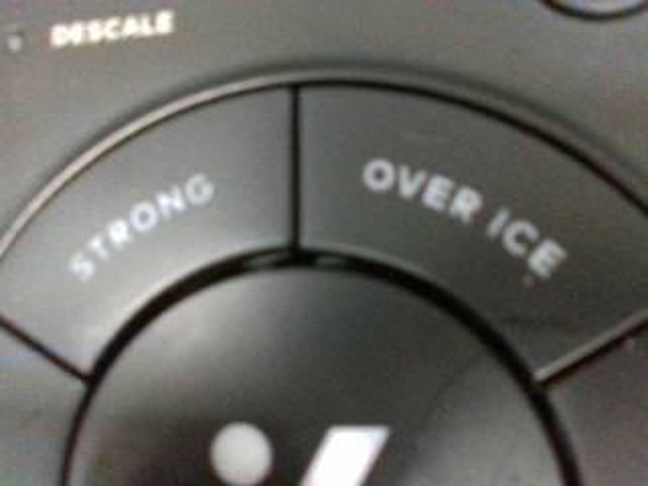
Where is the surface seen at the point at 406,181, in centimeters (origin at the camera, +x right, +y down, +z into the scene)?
(0.5, -0.5, 4.6)

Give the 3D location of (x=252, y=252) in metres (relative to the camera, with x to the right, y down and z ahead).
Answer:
(-0.006, 0.001, 0.048)

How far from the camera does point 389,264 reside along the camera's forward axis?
0.05 m

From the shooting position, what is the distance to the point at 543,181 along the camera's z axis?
44 millimetres

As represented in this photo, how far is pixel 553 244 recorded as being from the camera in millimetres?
43

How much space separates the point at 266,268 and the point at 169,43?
21 mm

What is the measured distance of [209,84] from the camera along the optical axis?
51mm

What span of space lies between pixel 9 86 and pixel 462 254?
4.2cm

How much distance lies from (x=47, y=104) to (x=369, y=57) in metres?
0.03

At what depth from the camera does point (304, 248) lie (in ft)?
0.16

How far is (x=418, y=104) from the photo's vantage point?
47mm

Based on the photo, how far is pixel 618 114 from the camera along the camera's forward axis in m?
0.04

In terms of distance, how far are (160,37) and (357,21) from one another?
1.7cm

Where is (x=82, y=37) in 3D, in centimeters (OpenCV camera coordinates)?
(-2.2, -1.8, 5.5)

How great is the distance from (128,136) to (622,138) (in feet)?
0.12

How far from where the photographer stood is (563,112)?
45 millimetres

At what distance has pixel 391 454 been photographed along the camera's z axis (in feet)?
0.15
